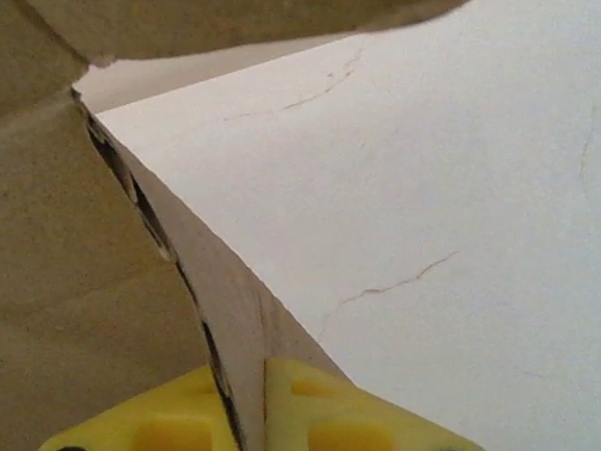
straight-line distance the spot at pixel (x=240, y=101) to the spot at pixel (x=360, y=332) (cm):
22.5
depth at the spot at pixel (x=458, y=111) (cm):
33.2
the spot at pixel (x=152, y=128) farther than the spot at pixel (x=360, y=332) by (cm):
17.8
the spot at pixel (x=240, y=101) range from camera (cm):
42.1
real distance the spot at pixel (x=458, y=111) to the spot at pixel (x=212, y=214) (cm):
16.3
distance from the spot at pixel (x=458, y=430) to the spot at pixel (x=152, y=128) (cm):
32.7
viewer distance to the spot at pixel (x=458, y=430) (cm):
22.5
